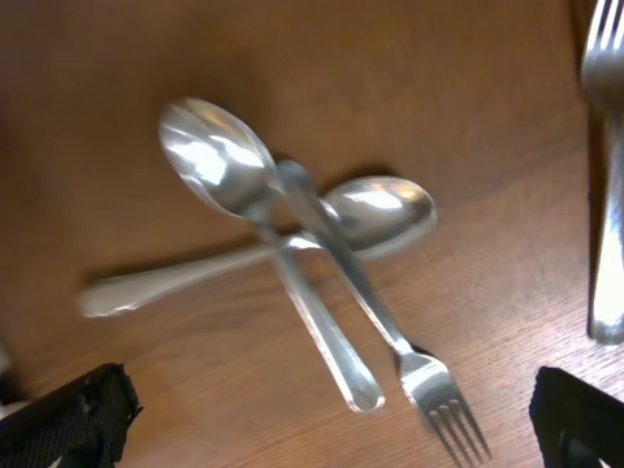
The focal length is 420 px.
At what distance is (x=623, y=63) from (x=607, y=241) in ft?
0.302

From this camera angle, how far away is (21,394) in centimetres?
26.1

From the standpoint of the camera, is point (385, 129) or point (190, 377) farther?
point (190, 377)

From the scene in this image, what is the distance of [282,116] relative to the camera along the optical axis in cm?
22.8

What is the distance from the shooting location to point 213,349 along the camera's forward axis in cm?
24.6

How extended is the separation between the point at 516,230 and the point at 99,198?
0.232 metres

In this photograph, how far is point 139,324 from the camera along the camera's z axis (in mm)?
249

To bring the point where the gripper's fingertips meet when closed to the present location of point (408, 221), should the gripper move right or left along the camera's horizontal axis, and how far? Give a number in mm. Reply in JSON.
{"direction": "right", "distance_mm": 49}

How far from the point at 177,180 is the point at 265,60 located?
8.1cm

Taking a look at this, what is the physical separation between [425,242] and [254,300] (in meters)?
0.101

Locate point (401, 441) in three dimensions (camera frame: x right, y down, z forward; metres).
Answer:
(0.052, 0.120, 0.242)

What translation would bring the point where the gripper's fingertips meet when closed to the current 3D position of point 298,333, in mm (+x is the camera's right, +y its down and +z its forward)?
(-11, 22, 146)

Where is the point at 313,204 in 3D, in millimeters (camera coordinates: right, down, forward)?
(1, -16, 232)

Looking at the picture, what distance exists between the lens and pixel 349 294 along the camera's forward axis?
9.25 inches

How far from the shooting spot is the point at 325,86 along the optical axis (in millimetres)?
224

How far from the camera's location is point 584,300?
0.223 metres

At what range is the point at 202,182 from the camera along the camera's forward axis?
0.228 m

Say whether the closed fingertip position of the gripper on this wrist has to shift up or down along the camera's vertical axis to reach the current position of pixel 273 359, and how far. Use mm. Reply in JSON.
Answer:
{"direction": "down", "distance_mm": 38}

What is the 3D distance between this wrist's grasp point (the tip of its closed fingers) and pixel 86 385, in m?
0.048

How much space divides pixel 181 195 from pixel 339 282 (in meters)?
0.101

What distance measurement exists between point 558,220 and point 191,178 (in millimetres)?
198

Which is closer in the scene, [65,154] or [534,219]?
[534,219]

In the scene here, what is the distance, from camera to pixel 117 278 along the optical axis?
0.247 metres

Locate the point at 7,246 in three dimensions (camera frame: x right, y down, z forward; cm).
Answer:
(-17.8, 0.7, 25.1)
